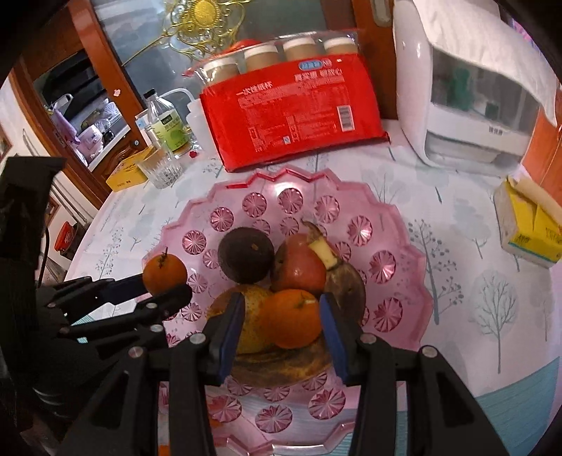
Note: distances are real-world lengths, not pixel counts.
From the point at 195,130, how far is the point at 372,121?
34.7 cm

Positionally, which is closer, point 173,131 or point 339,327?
point 339,327

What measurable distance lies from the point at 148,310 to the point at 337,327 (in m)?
0.106

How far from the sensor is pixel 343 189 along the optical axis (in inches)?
8.04

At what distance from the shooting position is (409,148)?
30.7 cm

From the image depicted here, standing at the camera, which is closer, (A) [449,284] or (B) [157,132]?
(A) [449,284]

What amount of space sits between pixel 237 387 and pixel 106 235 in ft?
1.535

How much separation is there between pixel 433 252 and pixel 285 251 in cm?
17.6

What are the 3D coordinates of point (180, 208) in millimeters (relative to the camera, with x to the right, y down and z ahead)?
(-183, -60, 353)

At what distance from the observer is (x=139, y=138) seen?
0.526 metres

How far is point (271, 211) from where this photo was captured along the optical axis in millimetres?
248

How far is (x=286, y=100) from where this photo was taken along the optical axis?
26.9 centimetres

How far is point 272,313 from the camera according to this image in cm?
14.5

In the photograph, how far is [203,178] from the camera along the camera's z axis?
38.6cm

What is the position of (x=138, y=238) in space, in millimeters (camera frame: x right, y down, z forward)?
(-269, -5, 340)

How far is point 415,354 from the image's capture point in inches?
2.60

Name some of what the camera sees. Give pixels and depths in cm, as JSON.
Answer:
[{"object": "orange", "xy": [296, 321], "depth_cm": 13.5}]

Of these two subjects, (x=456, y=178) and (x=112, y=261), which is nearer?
(x=456, y=178)
